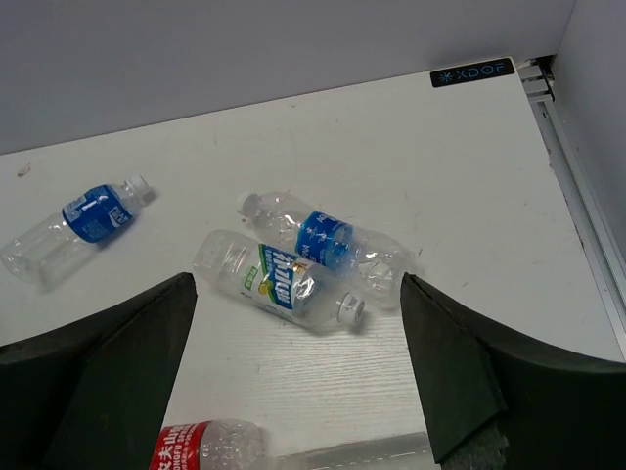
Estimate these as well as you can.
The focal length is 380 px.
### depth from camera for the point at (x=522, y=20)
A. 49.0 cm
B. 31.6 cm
A

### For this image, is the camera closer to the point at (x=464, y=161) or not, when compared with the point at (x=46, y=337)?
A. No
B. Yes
A

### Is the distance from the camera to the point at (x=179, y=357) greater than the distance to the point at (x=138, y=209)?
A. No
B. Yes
A

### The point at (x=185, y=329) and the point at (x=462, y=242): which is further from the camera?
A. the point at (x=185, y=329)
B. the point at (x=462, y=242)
B

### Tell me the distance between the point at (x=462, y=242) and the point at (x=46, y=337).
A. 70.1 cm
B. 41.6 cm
B

